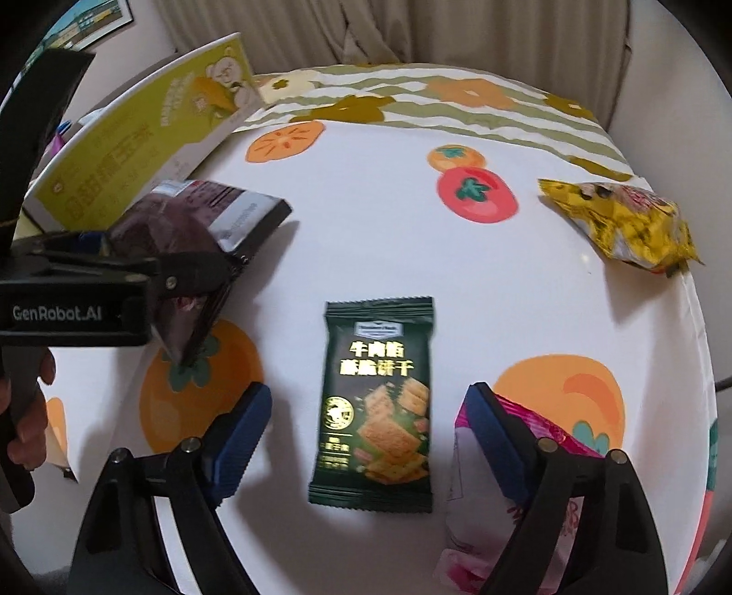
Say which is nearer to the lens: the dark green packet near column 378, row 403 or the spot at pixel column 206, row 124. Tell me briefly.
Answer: Looks like the dark green packet near column 378, row 403.
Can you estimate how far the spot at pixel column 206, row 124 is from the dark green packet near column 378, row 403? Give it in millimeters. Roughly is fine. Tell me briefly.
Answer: That's roughly 296mm.
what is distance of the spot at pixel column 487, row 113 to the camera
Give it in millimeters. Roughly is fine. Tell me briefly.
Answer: That's 549mm.
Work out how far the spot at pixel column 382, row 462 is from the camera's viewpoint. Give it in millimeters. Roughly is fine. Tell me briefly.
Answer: It's 106mm away.
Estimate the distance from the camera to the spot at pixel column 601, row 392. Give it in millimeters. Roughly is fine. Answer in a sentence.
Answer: The camera is 104mm from the spot at pixel column 601, row 392.
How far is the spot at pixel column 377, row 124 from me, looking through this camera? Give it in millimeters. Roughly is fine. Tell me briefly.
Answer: Roughly 548mm from the viewpoint.
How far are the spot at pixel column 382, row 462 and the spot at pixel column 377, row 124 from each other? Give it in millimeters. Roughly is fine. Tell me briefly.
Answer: 666mm
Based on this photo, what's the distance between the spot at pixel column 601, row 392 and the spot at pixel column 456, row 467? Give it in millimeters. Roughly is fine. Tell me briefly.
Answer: It's about 88mm.
